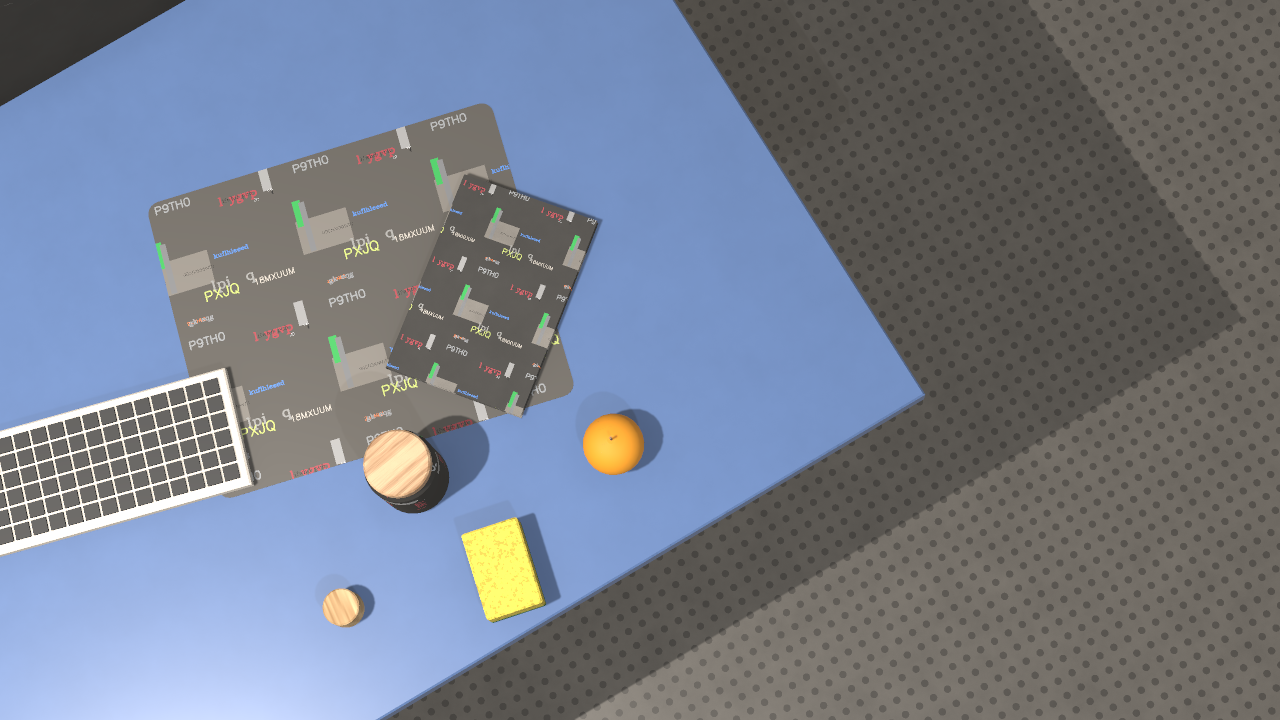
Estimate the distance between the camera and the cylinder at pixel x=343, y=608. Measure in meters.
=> 2.16 metres.
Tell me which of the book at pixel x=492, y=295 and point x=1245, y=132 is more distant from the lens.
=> Point x=1245, y=132.
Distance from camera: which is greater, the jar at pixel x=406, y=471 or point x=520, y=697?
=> Point x=520, y=697.
